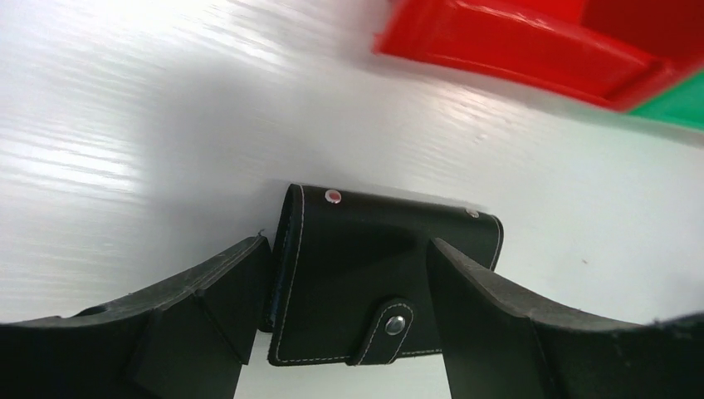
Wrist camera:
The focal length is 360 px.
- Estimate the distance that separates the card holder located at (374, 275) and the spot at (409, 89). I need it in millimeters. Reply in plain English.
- The distance from the card holder located at (374, 275) to the spot at (409, 89) is 79 mm.
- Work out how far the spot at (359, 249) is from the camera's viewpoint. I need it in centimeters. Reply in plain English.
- The spot at (359, 249) sits 15 cm from the camera.
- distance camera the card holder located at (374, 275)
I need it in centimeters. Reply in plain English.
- The range from the camera to the card holder located at (374, 275) is 15 cm.
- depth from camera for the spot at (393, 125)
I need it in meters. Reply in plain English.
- From the viewpoint of this photo, the spot at (393, 125) is 0.15 m away.
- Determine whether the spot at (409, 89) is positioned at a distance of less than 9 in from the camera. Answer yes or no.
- yes
